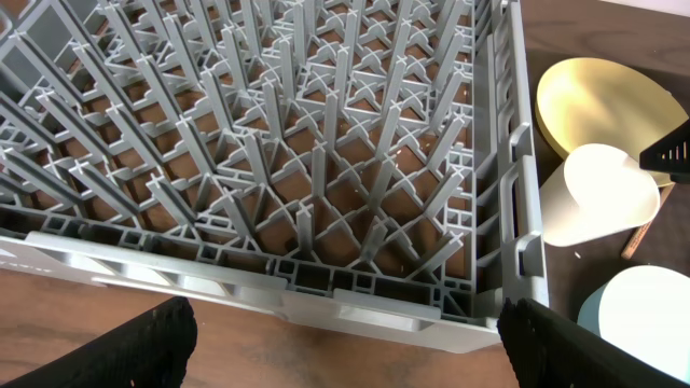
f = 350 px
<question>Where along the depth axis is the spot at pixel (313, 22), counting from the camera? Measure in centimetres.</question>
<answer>41.2cm</answer>
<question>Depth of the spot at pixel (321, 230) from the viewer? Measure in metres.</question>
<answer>0.317m</answer>
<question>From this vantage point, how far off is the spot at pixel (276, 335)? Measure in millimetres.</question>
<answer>287mm</answer>
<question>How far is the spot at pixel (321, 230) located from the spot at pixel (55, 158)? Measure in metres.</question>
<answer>0.260m</answer>
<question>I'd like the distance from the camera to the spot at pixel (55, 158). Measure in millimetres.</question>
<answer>325mm</answer>
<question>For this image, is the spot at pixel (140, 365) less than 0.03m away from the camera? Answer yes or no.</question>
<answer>no</answer>
